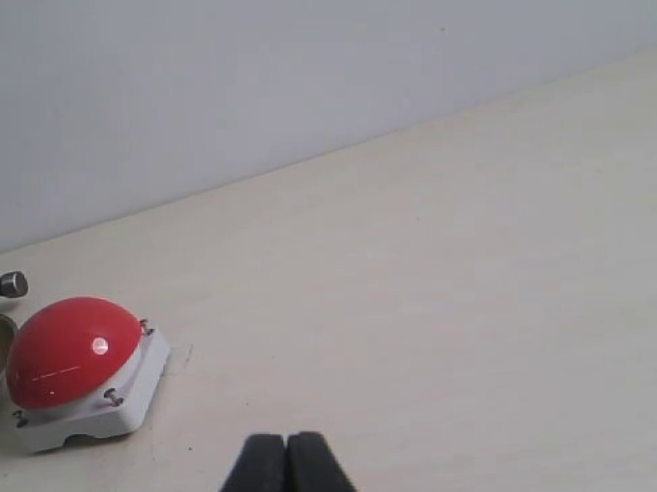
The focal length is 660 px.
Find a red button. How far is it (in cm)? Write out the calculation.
Position in the image: (72, 347)
Edge pixels: (7, 380), (134, 317)
Size in pixels = sqrt((134 - 7)^2 + (380 - 317)^2) = 142 px
True size: about 8.9 cm
Depth = focal length * true size / size in pixels = 660 * 8.9 / 142 = 41.4 cm
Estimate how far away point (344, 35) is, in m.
0.62
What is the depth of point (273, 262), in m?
0.55
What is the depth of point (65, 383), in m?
0.42
